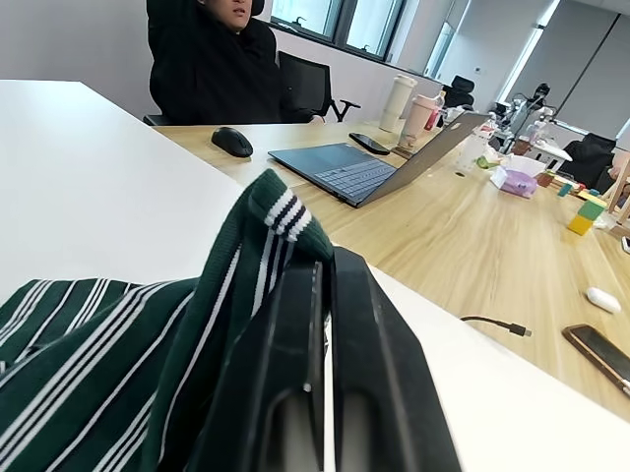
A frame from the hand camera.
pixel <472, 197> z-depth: 85.2 cm
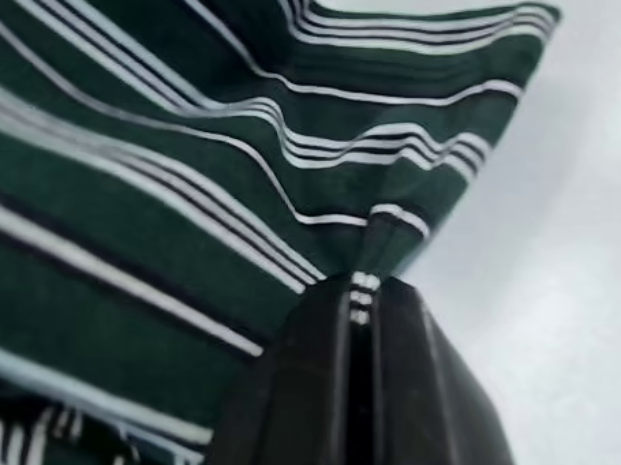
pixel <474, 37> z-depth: 13.3 cm
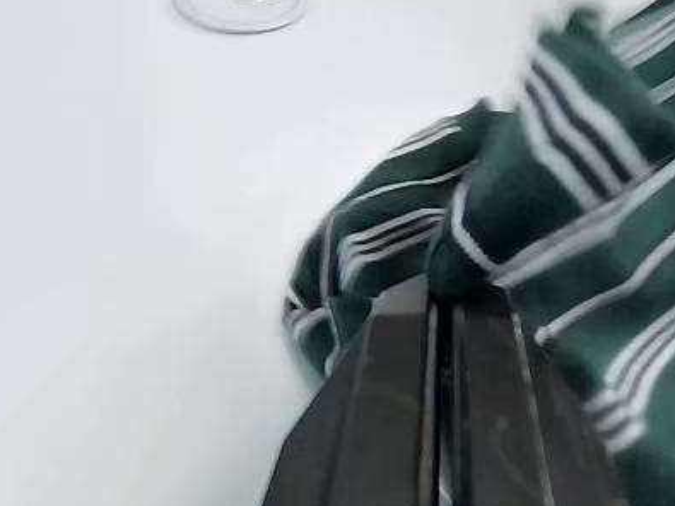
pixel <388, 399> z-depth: 6.4 cm
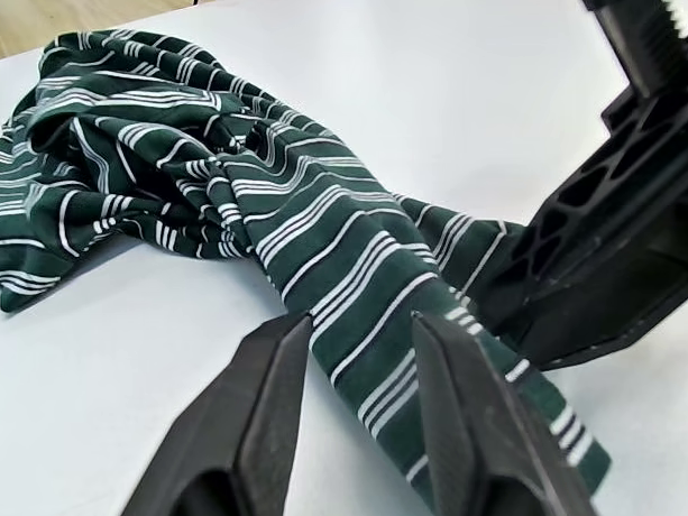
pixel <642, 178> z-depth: 8.7 cm
